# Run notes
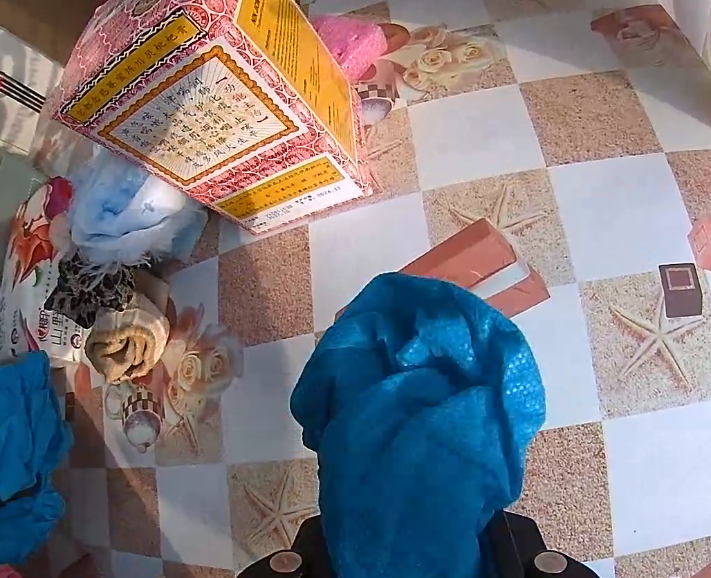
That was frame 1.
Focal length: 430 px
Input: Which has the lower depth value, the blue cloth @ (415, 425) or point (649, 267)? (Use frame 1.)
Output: the blue cloth @ (415, 425)
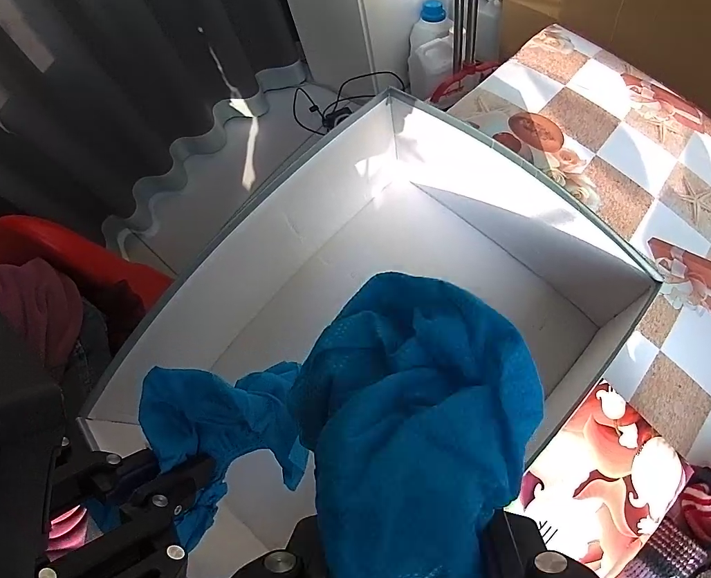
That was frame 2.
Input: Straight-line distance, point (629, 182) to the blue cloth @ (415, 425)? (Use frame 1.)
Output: 17.3 cm
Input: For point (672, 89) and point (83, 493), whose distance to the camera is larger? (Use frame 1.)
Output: point (83, 493)
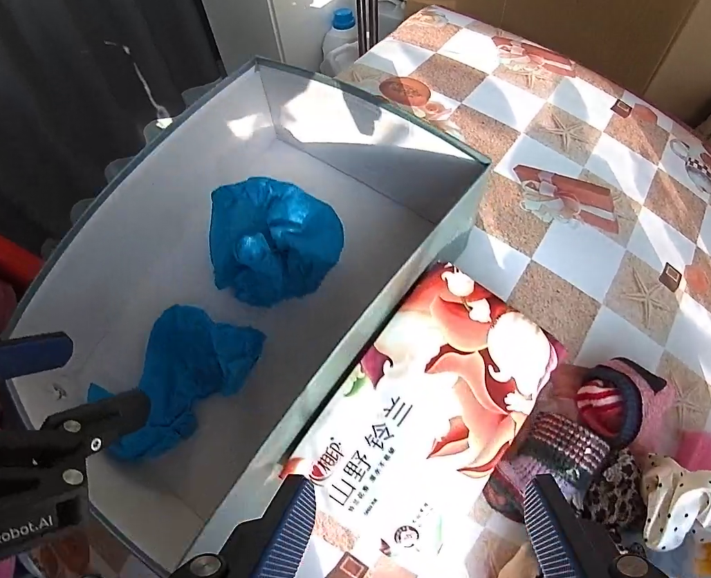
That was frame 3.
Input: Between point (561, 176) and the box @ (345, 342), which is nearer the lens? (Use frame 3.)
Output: the box @ (345, 342)
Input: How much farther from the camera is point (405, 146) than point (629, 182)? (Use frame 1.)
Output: 5.6 cm
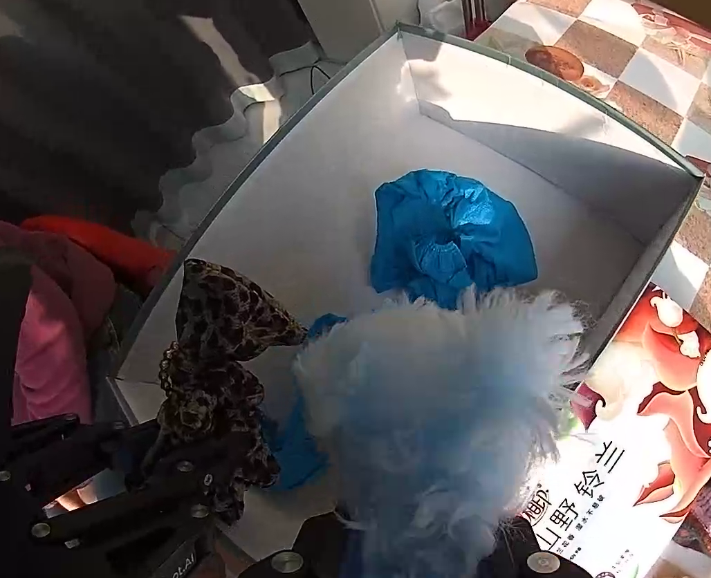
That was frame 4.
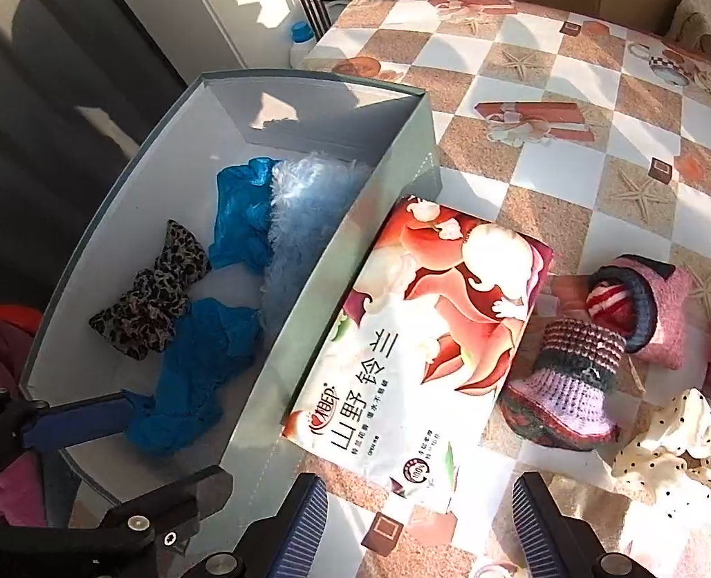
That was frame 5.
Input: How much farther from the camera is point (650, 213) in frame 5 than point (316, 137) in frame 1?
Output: 8.7 cm
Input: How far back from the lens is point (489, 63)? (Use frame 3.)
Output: 41.1 cm
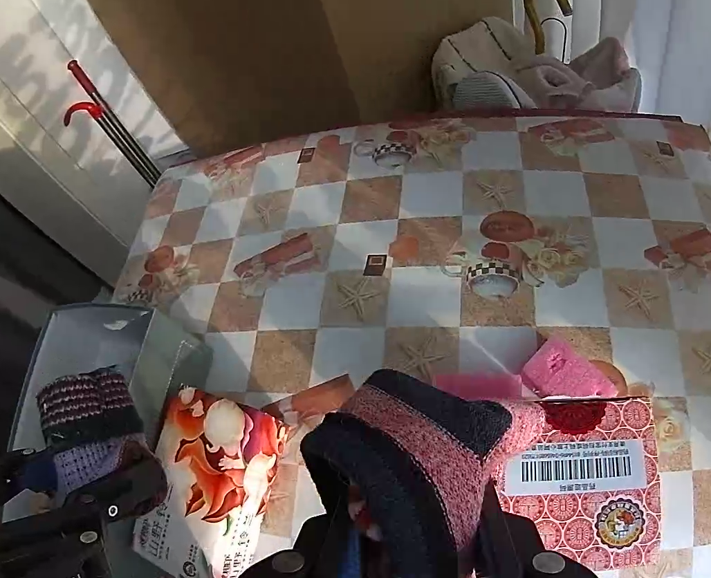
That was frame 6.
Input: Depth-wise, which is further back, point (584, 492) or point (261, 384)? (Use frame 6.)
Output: point (261, 384)
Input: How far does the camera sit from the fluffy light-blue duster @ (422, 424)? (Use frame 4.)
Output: 9.4 cm
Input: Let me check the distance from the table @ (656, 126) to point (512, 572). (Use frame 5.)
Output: 38.0 cm
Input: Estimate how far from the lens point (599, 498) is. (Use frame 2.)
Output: 17.5 cm
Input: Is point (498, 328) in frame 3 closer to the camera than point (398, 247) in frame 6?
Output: yes
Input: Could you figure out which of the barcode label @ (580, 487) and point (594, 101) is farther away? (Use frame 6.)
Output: point (594, 101)
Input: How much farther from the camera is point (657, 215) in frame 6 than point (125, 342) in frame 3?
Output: 4.7 cm
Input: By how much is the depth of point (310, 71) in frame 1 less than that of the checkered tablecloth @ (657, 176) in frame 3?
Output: 16.3 cm
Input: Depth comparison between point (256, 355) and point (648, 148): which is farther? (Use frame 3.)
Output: point (648, 148)
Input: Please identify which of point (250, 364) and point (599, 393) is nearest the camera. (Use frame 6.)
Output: point (599, 393)
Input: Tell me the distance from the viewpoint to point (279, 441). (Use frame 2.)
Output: 16.8 cm
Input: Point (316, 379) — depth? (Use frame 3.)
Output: 18.9 cm
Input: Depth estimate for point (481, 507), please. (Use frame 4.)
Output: 8.3 cm
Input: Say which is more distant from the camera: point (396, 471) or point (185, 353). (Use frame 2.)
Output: point (185, 353)
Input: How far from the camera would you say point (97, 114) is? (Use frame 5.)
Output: 92.5 cm
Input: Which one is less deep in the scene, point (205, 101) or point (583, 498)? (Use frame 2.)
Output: point (583, 498)
